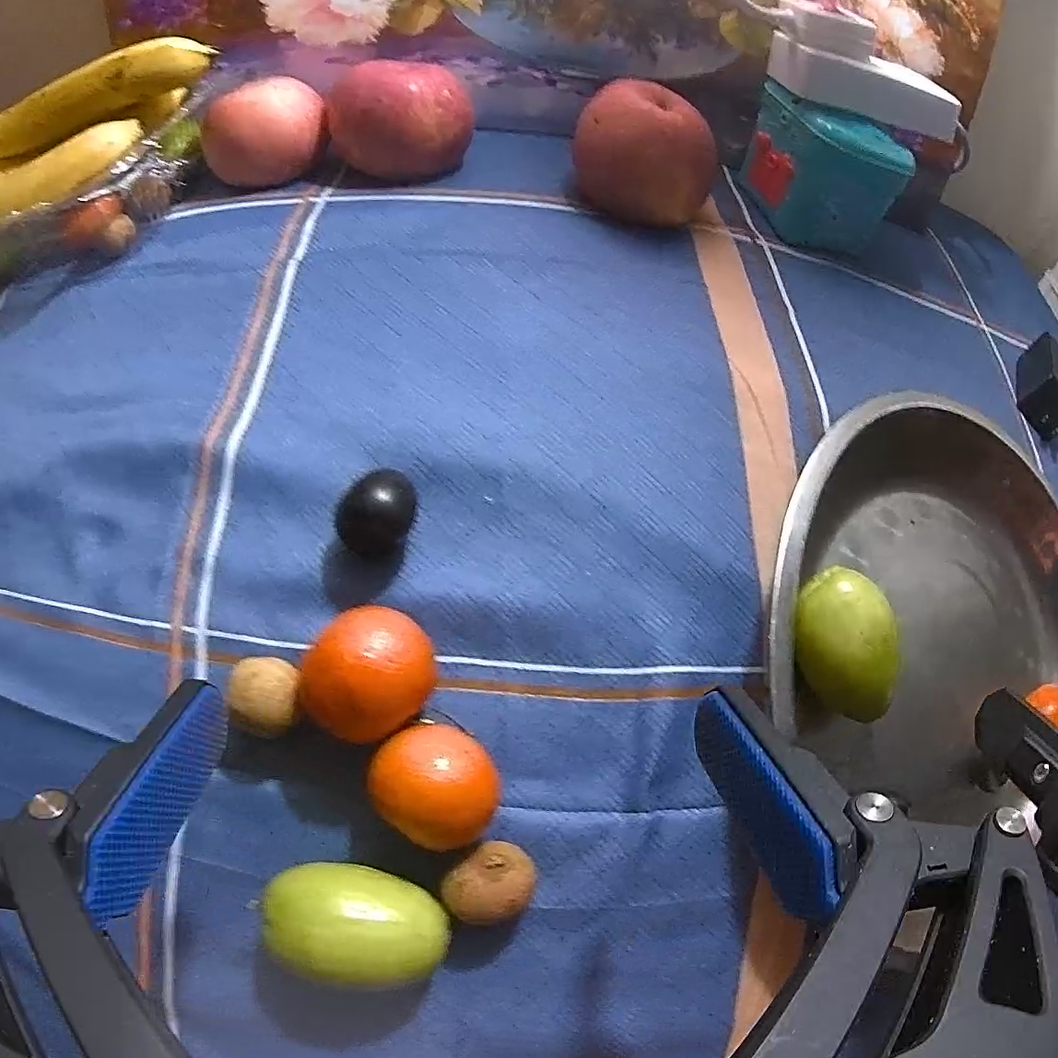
- width of the small black round fruit at x=371, y=520 in scene: 2.2 centimetres
- the small green fruit at x=848, y=652 z-depth: 13.5 centimetres
- proximity winner the large steel bowl at x=914, y=495 vs the green mango at x=341, y=923: the green mango
- the small black round fruit at x=371, y=520 compared to the teal box at x=822, y=170, nearer: the small black round fruit
- the large steel bowl at x=914, y=495 ↔ the small black round fruit at x=371, y=520 distance: 22.6 centimetres
